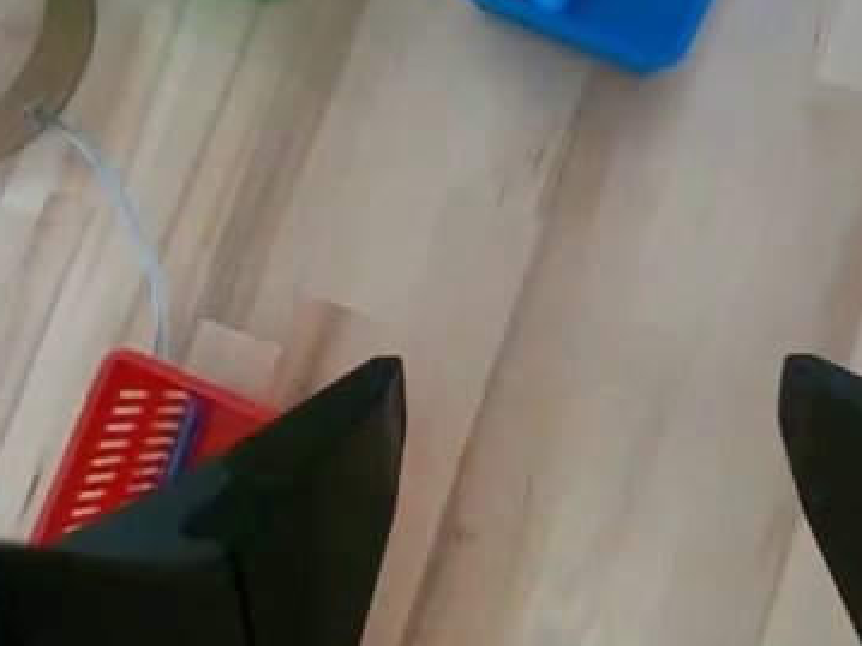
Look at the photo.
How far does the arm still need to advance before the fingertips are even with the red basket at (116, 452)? ~6.5 inches
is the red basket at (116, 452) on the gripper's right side no
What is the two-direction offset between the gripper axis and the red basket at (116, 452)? 6.9 inches left, then 4.7 inches down
